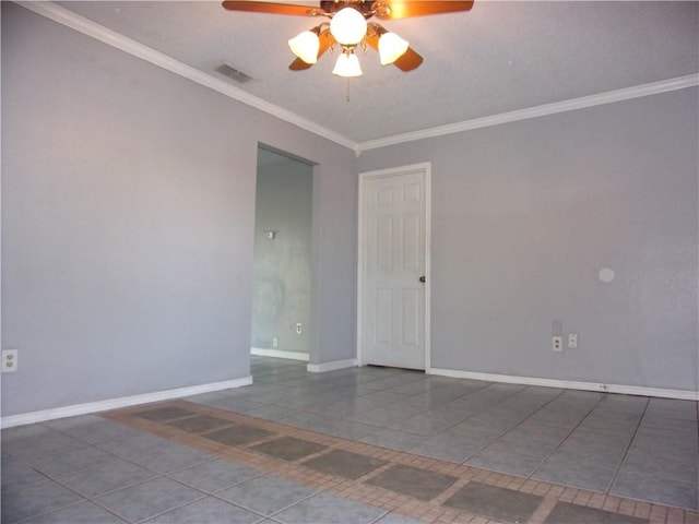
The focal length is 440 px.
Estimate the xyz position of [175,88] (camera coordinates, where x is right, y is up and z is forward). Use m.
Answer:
(-1.35, 1.34, 3.44)

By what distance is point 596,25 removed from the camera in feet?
9.34

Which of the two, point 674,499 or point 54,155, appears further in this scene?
point 54,155

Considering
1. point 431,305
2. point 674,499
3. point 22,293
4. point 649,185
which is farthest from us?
point 431,305

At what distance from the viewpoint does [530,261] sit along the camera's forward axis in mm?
4184

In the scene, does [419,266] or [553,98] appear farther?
[419,266]

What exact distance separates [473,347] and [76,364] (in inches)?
133

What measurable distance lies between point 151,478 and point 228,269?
209 cm

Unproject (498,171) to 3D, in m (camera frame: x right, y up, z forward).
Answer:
(1.48, 0.89, 4.41)

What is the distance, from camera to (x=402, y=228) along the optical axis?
5008mm

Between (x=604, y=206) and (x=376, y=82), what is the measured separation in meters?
2.24

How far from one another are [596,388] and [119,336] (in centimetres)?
379

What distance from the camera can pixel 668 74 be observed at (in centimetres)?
350

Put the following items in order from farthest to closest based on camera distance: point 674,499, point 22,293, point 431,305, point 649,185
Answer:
point 431,305
point 649,185
point 22,293
point 674,499

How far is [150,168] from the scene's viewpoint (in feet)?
10.7

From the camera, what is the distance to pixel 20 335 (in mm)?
2568

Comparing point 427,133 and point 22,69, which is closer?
point 22,69

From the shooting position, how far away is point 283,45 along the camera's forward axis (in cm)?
315

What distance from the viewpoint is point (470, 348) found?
4434 mm

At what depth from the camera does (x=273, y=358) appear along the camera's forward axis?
562 centimetres

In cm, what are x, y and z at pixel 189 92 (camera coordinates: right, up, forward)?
(-127, 135, 353)

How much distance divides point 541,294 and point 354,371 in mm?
2019

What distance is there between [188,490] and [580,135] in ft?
13.4
